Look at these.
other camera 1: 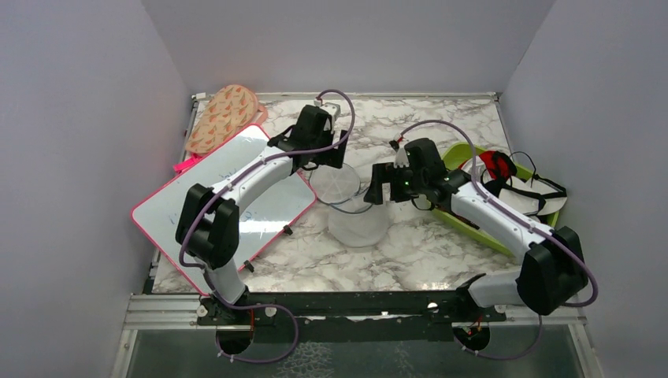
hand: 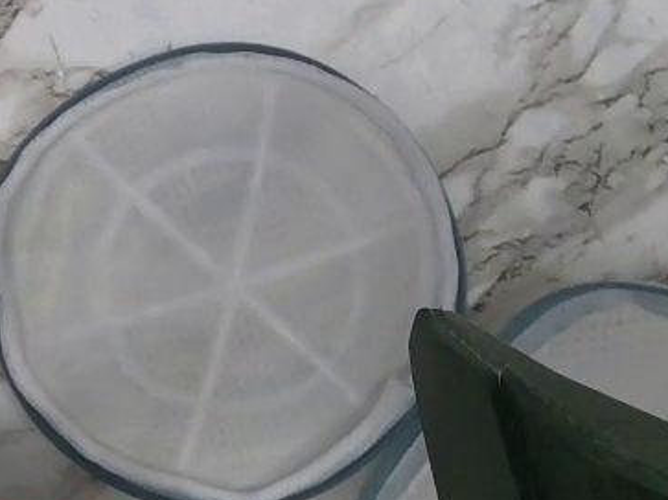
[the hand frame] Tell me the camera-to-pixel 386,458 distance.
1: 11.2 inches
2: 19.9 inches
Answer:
1: 11.2 inches
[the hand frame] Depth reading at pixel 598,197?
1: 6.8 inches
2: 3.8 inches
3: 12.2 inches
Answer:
3: 12.2 inches
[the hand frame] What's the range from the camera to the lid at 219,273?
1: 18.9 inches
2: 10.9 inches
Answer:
2: 10.9 inches
